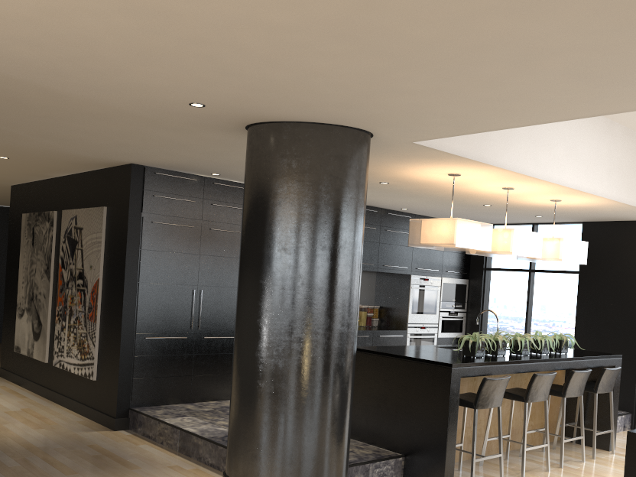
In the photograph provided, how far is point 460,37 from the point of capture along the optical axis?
9.63 ft

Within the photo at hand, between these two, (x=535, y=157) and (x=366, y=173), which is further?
(x=535, y=157)

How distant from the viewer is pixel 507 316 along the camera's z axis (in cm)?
1029

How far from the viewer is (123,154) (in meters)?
6.43

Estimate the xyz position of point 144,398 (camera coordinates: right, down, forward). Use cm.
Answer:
(-182, 168, 696)

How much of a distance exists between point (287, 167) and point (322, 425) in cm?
179

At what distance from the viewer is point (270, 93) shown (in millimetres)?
4009

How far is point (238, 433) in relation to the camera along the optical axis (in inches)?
183

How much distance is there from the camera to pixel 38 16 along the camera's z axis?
303cm

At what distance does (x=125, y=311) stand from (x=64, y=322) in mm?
1425

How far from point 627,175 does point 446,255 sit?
11.0 ft

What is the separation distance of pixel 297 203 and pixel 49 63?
5.73ft

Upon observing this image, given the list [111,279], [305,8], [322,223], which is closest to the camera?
[305,8]

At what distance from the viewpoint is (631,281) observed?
8.87 metres

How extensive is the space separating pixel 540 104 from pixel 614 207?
4.54 metres

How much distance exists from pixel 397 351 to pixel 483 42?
3685 mm

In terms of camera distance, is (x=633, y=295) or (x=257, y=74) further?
(x=633, y=295)

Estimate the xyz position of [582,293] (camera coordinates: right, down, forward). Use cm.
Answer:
(367, 77, 934)

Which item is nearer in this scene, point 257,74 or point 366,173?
point 257,74

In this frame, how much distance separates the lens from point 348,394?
470 centimetres

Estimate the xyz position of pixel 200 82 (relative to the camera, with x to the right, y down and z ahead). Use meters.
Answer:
(-0.66, -0.87, 3.89)

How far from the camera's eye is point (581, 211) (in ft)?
27.4

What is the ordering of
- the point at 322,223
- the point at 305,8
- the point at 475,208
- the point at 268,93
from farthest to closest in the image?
the point at 475,208 > the point at 322,223 > the point at 268,93 > the point at 305,8
